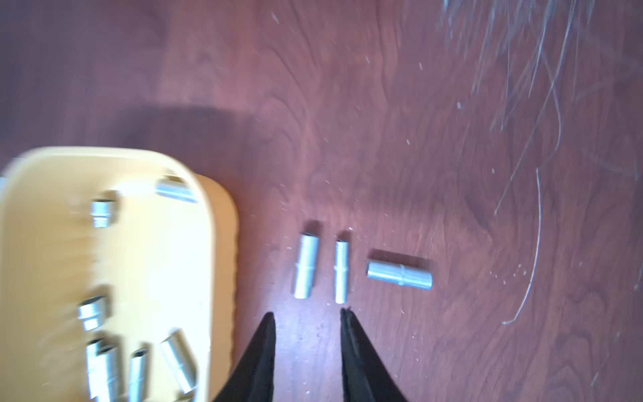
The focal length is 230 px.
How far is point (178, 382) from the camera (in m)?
0.203
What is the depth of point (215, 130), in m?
0.204
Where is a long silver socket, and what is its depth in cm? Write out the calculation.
Position in the image: (398, 274)
Opposite edges: (367, 267), (432, 282)
Size in the image = √((432 − 367)² + (282 − 267)²) = 67 px
Physical size ≈ 4.9 cm
Distance from the camera = focal length × physical size / size in the image = 230 × 4.9 / 67 = 16.8 cm
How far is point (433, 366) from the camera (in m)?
0.182
